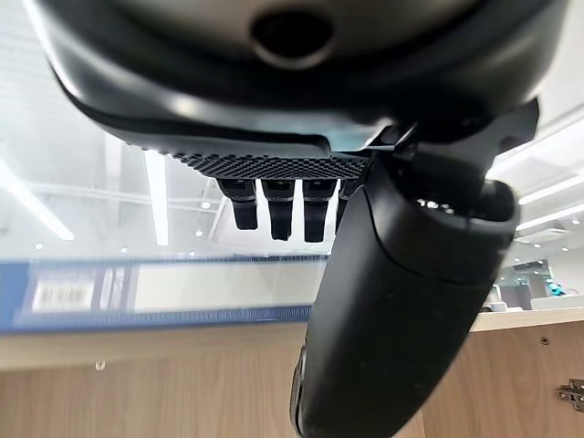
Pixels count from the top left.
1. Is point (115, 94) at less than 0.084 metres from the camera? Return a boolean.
True
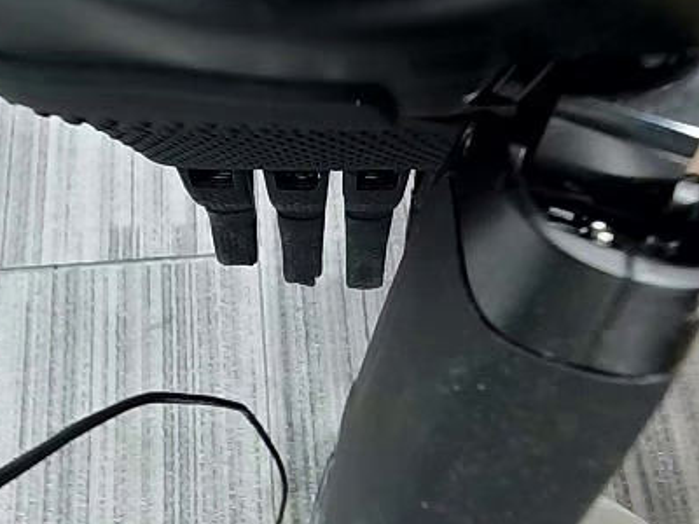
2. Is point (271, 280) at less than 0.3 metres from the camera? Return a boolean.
False
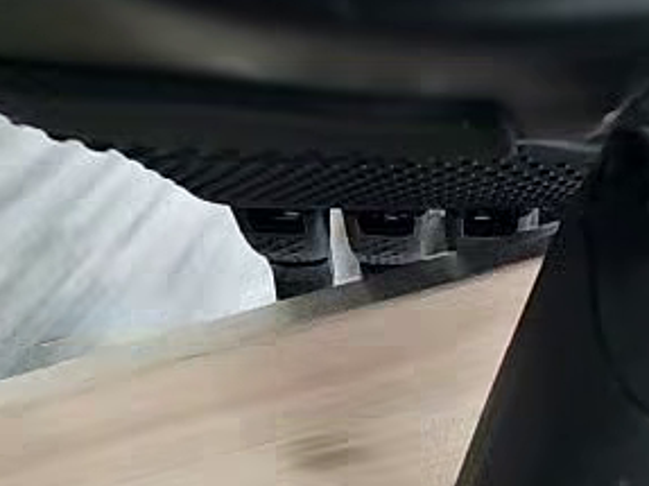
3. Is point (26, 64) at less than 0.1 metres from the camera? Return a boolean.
True
